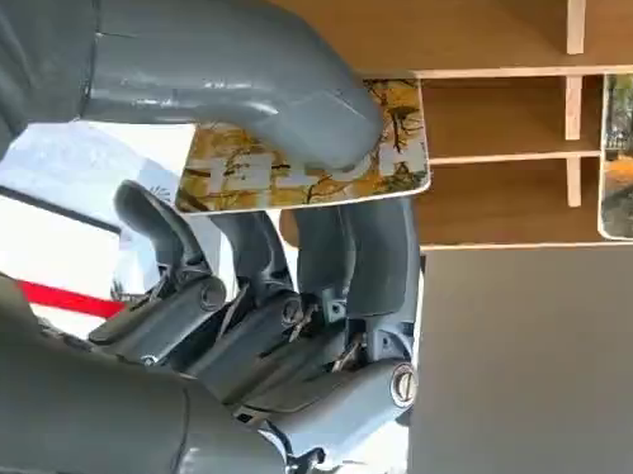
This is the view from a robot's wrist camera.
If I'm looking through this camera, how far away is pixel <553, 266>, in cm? The camera is 31cm from pixel <553, 266>.
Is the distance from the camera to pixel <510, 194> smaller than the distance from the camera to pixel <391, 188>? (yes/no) no
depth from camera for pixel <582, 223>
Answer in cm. It's roughly 15cm from the lens.
